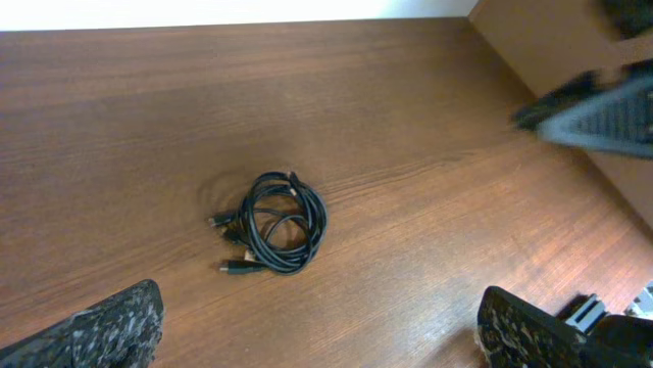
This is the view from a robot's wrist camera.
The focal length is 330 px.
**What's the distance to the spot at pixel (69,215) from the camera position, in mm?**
It's about 390 mm away.

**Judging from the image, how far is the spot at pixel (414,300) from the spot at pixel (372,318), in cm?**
Estimated: 7.5 cm.

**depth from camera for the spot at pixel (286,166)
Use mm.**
About 523 mm from the camera.

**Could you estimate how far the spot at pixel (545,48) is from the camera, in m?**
About 0.857 m.

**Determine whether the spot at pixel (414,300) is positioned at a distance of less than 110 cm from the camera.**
Yes

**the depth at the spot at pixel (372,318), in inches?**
About 17.7 in.

